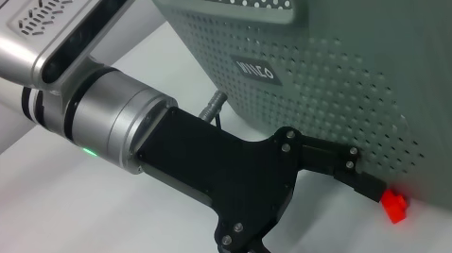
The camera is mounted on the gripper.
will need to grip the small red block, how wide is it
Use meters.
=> about 0.016 m
